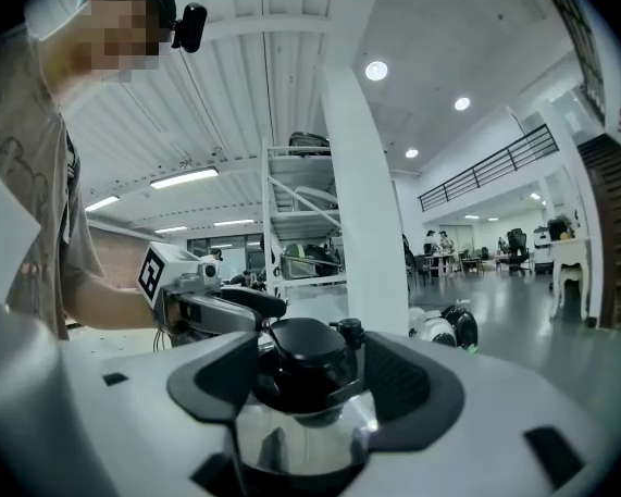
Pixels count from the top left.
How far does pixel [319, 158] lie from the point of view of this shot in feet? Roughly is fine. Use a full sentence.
Measured from the camera, pixel [319, 158] is 4 ft away.

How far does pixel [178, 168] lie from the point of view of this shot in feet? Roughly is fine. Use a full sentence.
Measured from the camera, pixel [178, 168] is 7 ft away.

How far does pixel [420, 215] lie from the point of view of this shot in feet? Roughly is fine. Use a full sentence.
Measured from the camera, pixel [420, 215] is 21 ft away.

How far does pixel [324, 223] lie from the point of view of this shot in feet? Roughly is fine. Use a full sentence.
Measured from the camera, pixel [324, 223] is 4 ft away.

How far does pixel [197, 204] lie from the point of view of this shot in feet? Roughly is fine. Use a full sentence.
Measured from the camera, pixel [197, 204] is 13 ft away.

